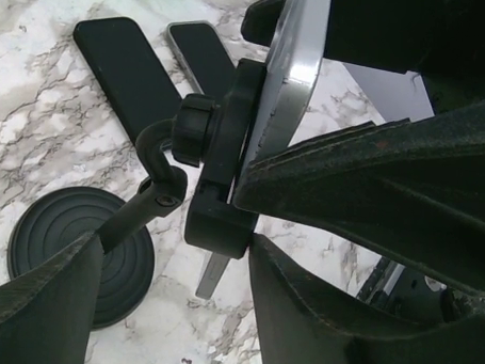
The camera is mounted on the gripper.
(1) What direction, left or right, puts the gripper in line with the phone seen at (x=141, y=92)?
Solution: left
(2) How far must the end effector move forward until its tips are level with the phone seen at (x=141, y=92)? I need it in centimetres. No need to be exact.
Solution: 26
